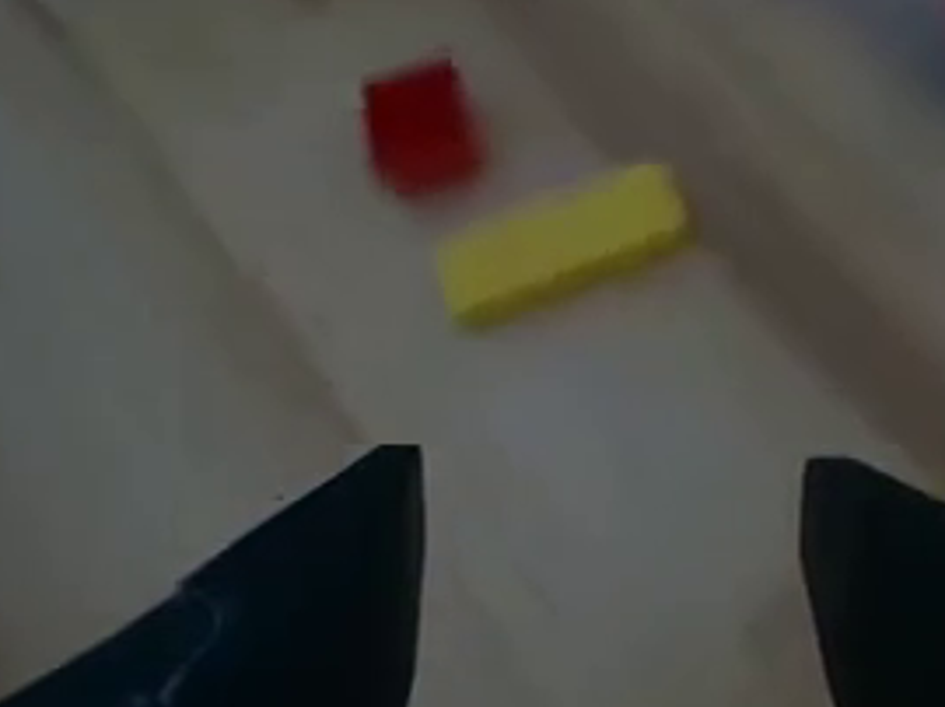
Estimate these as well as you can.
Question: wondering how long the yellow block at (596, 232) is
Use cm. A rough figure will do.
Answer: approx. 7 cm

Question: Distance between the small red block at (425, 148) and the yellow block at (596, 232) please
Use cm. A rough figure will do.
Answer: approx. 6 cm

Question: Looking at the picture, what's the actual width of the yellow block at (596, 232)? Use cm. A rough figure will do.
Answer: approx. 3 cm

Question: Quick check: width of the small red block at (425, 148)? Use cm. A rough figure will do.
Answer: approx. 3 cm

